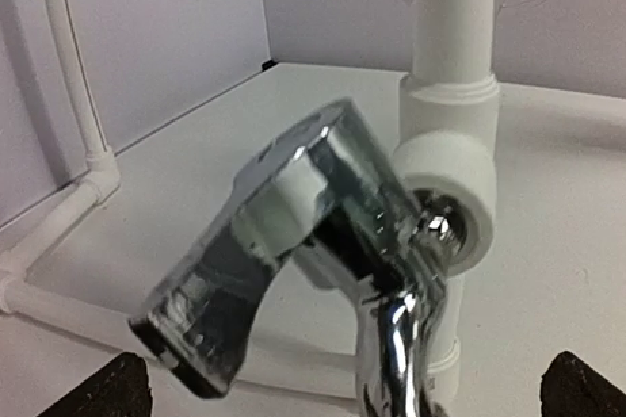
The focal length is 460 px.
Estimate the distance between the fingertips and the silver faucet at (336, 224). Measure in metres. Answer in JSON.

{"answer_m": 0.038}

